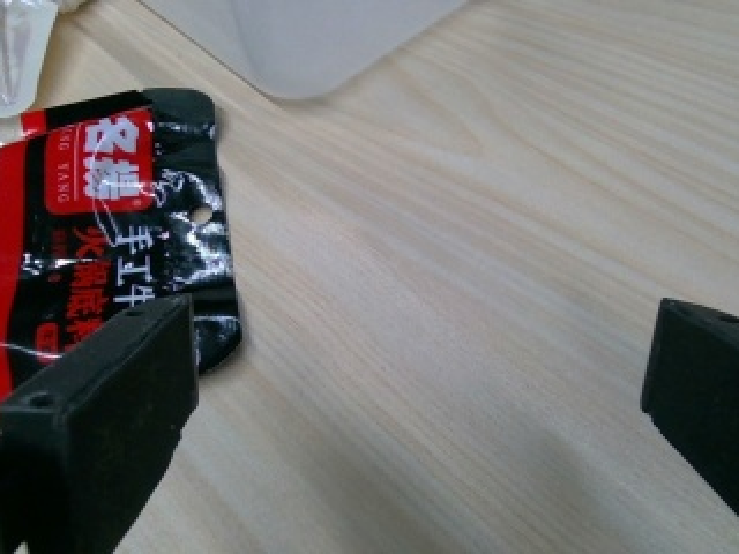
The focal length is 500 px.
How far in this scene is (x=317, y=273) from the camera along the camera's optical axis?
154mm

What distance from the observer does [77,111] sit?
187 millimetres

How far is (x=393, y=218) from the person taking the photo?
6.39 inches

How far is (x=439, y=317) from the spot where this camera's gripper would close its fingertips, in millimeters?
33

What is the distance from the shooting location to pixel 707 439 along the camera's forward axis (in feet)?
0.25

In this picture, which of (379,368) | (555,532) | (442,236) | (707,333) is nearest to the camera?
(707,333)

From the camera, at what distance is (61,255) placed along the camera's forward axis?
0.15 meters

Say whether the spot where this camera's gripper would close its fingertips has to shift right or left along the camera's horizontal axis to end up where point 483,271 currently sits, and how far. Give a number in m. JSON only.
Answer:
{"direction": "right", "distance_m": 0.025}

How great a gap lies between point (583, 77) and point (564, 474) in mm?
146

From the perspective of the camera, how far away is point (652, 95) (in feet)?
0.60

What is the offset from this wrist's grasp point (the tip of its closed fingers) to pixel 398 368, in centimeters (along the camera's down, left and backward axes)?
(1.6, 0.1, -2.4)

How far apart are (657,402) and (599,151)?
4.24 inches

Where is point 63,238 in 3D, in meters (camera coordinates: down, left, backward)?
(-0.012, 0.095, -0.155)

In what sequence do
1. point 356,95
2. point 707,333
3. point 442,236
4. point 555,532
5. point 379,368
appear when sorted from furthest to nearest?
1. point 356,95
2. point 442,236
3. point 379,368
4. point 555,532
5. point 707,333

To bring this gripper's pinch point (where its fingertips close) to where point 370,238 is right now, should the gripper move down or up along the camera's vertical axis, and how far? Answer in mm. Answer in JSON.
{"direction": "up", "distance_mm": 21}

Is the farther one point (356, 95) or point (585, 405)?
point (356, 95)

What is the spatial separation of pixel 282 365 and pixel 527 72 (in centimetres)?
14.4

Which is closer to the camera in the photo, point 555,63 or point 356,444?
point 356,444

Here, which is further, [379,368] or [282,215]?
[282,215]

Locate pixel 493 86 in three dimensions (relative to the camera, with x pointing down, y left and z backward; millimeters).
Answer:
(-72, -47, -190)

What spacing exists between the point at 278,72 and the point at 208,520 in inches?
5.91

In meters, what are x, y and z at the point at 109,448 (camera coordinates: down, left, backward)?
(0.022, 0.033, -0.064)

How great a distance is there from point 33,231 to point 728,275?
0.683ft

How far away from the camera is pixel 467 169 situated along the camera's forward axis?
171mm

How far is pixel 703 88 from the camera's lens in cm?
18.1

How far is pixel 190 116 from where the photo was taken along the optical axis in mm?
184

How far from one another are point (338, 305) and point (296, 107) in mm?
88
